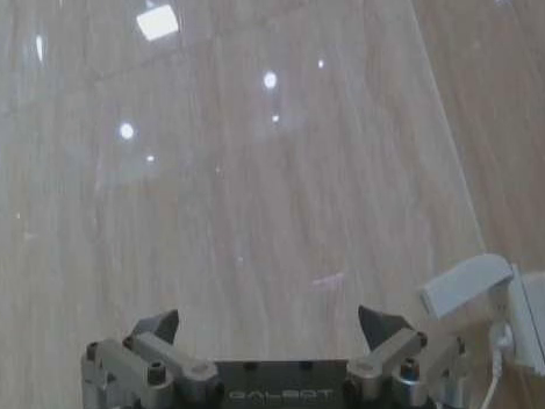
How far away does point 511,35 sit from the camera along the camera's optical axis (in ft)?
1.614

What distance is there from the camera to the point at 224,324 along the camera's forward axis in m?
0.665

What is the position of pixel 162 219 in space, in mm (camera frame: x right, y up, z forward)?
(-215, -22, 730)

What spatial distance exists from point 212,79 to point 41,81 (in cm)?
39.7

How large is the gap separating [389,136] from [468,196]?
0.157 m

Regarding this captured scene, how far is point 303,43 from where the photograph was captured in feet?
2.578

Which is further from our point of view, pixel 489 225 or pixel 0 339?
pixel 0 339

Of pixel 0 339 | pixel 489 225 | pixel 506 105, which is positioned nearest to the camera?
pixel 506 105

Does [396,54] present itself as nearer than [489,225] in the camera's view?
No

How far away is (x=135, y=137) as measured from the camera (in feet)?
2.559

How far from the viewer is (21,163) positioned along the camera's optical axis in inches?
31.35

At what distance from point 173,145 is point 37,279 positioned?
0.338 m

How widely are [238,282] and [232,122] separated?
246 mm

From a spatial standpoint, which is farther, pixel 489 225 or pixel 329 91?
pixel 329 91

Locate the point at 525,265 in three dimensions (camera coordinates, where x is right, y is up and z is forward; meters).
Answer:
(0.360, -0.065, 0.544)

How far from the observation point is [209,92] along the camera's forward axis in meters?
0.785

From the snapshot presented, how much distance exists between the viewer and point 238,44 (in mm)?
799

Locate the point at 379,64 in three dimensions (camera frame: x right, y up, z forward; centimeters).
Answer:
(21.3, 20.8, 75.6)

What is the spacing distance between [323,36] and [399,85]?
171 millimetres

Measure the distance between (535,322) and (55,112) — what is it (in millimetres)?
912

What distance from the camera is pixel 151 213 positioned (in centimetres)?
73.5

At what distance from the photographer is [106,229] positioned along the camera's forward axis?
2.422 ft

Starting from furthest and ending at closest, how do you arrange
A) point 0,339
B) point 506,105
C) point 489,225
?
1. point 0,339
2. point 489,225
3. point 506,105
